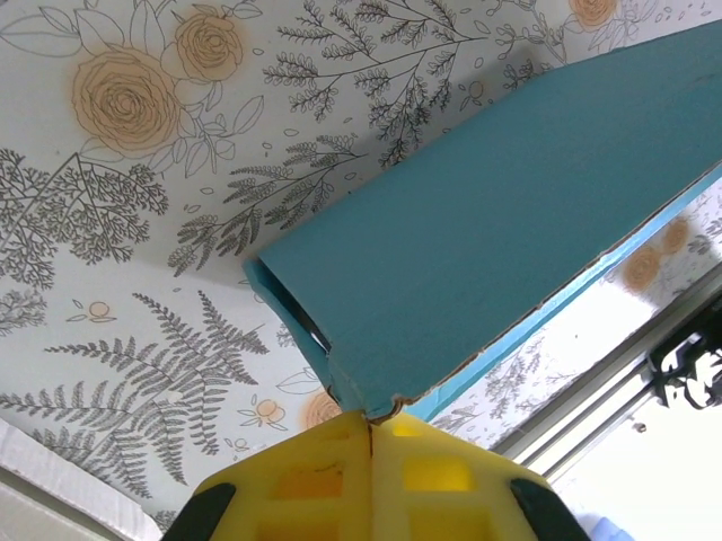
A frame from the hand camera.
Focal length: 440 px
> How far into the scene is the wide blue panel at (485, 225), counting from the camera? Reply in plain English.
In camera coordinates, the wide blue panel at (485, 225) has a depth of 123 mm.
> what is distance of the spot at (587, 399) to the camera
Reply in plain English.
From the lens, the spot at (587, 399) is about 362 mm away.
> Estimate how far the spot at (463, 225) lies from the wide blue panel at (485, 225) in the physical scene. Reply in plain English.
Straight-line distance, the wide blue panel at (485, 225) to the spot at (463, 225): 8 mm.
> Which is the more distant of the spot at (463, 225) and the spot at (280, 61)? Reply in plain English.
Of the pair the spot at (463, 225) and the spot at (280, 61), the one farther out is the spot at (280, 61).
